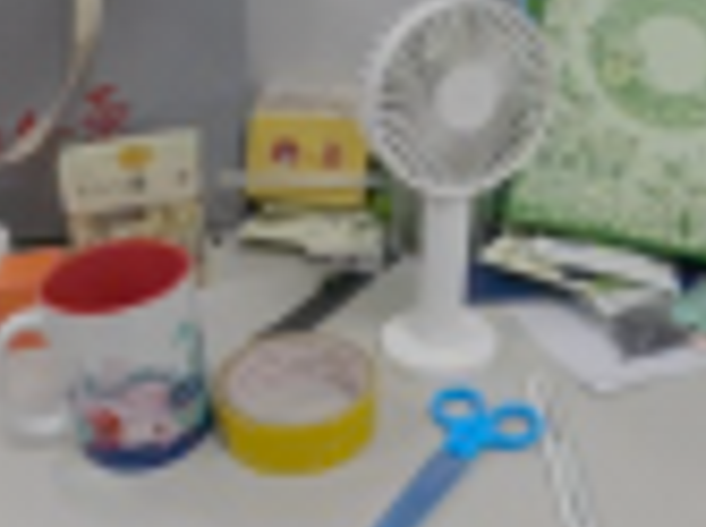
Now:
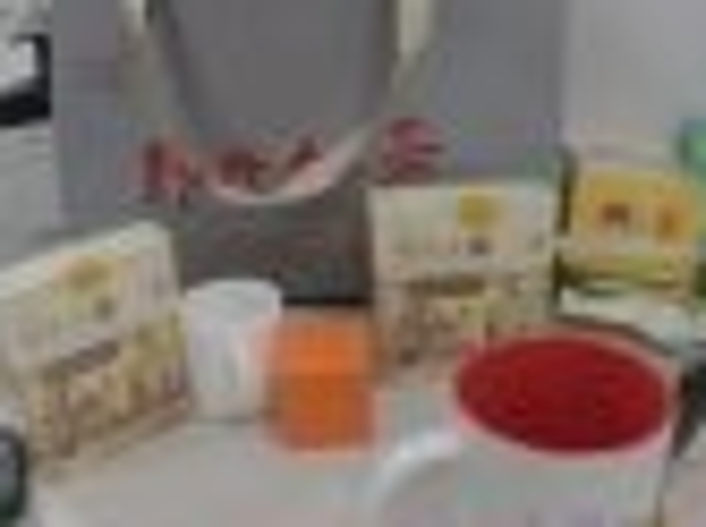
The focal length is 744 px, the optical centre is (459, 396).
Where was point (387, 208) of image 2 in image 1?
[69, 159]
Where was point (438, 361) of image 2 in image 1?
hidden
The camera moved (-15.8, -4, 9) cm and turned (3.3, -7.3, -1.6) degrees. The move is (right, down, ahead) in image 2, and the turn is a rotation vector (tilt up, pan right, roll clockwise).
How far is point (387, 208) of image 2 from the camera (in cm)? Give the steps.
Match in image 1: (69, 159)
Lens distortion: too large to triangulate
Depth ≈ 36.6 cm
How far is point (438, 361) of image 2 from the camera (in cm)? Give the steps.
Match in image 1: hidden, so can't triangulate
Depth ≈ 41.9 cm
